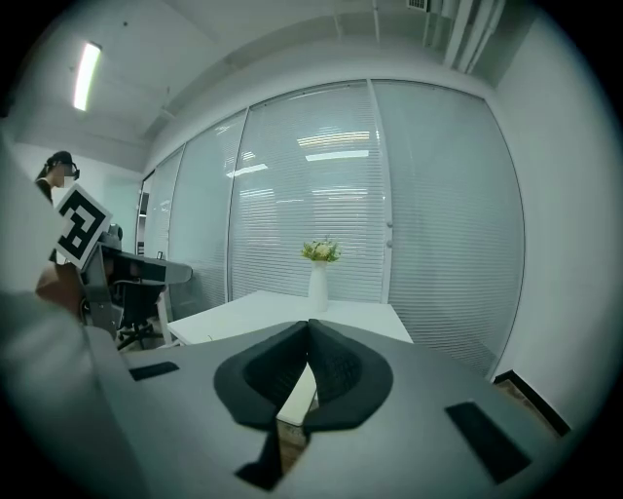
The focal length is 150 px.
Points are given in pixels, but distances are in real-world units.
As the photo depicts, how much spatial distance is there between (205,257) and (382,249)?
132.0 centimetres

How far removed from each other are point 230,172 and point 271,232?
66.8cm

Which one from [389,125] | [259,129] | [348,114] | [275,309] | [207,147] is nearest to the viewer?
[275,309]

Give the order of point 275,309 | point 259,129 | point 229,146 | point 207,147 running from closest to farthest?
point 275,309
point 259,129
point 229,146
point 207,147

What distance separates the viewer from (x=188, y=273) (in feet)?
3.635

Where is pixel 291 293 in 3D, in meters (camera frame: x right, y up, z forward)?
(-0.122, -0.280, 0.856)

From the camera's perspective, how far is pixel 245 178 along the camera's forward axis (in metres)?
0.978

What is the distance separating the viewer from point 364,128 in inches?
29.29

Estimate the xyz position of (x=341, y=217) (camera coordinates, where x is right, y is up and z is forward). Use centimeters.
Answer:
(15.9, 16.0, 78.3)

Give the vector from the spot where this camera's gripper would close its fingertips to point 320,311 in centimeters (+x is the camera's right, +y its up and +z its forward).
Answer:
(4.6, -22.9, 51.1)

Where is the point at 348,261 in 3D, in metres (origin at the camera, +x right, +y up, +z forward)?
(0.192, -0.077, 0.768)

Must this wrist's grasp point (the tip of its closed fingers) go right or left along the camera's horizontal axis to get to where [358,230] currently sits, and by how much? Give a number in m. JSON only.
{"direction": "right", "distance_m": 0.255}

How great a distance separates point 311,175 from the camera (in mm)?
833

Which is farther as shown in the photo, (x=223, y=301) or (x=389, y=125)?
(x=223, y=301)

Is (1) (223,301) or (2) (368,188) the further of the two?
(1) (223,301)

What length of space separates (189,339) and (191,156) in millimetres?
1925

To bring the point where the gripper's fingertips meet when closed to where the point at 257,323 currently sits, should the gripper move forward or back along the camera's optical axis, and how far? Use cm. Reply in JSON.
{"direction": "forward", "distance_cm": 37.7}

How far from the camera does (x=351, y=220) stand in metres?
0.766

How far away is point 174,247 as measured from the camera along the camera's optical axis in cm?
127.5

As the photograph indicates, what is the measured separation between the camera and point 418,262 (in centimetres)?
66.7

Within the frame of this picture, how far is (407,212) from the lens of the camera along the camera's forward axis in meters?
0.687

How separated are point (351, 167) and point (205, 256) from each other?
1.293m

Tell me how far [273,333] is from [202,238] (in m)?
1.383

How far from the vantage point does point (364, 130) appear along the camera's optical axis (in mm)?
743

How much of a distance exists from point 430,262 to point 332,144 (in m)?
0.883

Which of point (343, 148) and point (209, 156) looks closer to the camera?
point (343, 148)

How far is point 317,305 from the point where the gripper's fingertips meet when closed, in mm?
553
